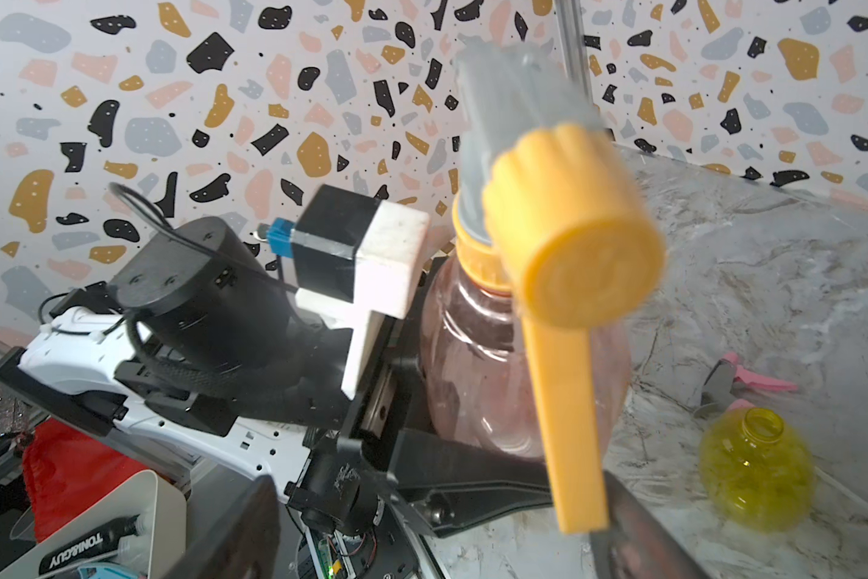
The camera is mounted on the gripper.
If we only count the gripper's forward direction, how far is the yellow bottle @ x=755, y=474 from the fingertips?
Roughly 17.5 cm.
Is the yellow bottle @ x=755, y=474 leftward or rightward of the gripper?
Right.
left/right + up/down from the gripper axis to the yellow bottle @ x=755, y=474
27.1 cm to the right / 21.8 cm down.
